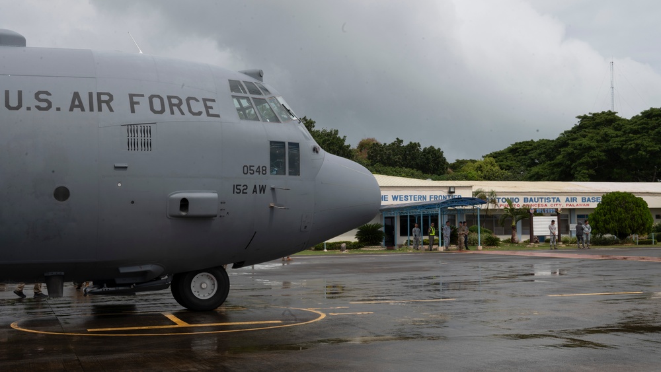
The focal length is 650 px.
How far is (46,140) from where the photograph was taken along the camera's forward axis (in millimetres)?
10945

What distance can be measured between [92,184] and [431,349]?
6286 millimetres

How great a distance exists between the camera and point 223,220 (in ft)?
40.4

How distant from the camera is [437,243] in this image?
1940 inches

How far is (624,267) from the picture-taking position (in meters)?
25.3

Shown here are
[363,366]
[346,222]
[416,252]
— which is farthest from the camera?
[416,252]

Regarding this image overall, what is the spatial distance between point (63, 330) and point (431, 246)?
111ft

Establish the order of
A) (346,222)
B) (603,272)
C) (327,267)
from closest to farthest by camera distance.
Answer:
(346,222), (603,272), (327,267)

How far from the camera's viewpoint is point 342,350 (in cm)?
938

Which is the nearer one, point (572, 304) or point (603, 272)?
point (572, 304)

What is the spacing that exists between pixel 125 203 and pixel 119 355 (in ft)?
10.3

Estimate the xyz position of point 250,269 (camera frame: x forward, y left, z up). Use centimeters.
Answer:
(2758, 339, -354)

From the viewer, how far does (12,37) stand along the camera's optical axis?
12.0 meters

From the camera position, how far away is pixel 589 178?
7556 centimetres

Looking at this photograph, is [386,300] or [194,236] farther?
[386,300]

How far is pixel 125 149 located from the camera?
11.5 metres

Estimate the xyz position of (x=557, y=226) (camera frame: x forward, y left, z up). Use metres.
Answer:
(49.81, -17.29, -3.07)

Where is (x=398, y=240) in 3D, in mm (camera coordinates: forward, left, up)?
(51562, -5341, -4273)

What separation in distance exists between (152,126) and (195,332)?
372 cm

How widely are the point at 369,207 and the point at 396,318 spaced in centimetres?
261

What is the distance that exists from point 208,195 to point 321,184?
2467mm

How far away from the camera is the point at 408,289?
59.4 ft
